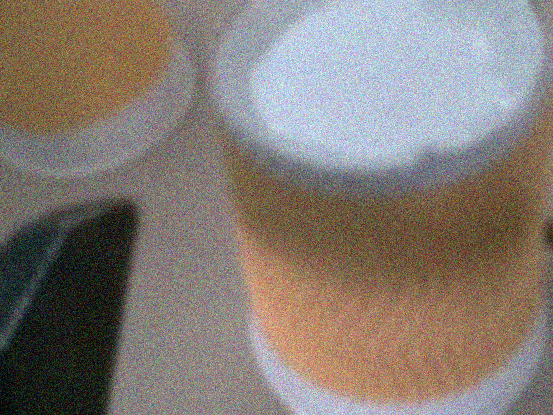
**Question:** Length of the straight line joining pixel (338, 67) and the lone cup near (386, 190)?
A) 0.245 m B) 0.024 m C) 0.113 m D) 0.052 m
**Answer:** B)

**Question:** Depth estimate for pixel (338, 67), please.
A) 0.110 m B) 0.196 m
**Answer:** A)

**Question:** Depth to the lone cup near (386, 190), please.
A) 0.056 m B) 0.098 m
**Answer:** B)

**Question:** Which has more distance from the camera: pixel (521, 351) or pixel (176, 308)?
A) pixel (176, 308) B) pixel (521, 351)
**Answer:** A)

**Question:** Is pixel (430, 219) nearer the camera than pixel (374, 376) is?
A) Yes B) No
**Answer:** A)

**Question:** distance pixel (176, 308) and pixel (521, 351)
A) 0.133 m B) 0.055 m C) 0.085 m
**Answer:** C)

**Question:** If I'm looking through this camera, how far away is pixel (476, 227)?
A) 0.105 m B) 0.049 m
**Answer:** A)

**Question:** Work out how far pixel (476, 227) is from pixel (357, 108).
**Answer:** 0.027 m

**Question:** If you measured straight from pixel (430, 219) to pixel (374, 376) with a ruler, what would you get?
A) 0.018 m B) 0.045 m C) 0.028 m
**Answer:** B)

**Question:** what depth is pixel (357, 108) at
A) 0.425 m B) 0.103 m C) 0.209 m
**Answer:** B)

